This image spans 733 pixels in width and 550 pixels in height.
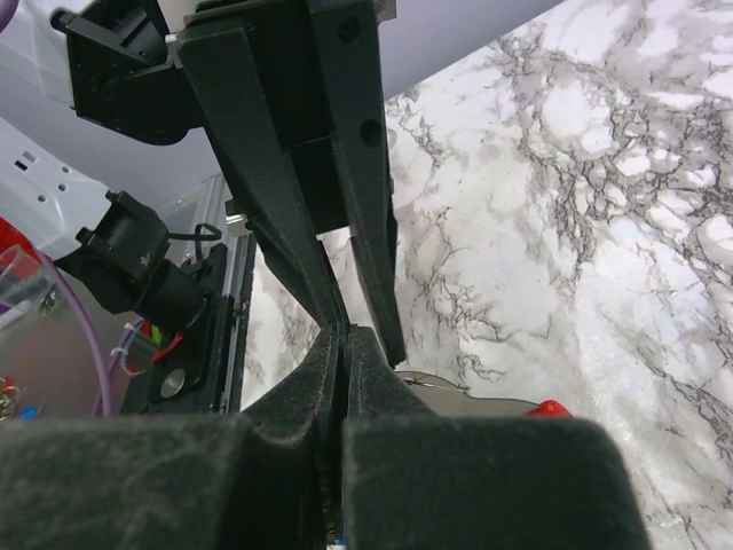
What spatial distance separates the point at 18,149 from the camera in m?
0.338

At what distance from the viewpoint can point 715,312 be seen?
9.66 inches

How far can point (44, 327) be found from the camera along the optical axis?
0.679 m

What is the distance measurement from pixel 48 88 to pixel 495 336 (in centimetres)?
30.2

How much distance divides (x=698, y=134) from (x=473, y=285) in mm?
193

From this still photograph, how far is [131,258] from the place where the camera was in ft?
1.299

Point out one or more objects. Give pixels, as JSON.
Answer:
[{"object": "silvery key", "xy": [426, 382]}]

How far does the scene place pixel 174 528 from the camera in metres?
0.028

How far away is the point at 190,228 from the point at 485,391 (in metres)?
0.503

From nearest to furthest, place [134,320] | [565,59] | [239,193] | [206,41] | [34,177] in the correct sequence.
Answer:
[206,41], [239,193], [34,177], [565,59], [134,320]

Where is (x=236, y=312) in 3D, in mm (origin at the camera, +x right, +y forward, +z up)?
(-141, 475, -36)

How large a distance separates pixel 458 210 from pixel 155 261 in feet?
0.934

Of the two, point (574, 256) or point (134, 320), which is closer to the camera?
point (574, 256)

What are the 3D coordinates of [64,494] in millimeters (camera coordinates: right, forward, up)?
(-20, 30, -14)

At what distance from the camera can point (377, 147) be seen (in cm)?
15.3

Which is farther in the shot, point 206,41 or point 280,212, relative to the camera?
point 280,212

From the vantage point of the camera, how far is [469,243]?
0.365 metres

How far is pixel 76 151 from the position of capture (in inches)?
25.69
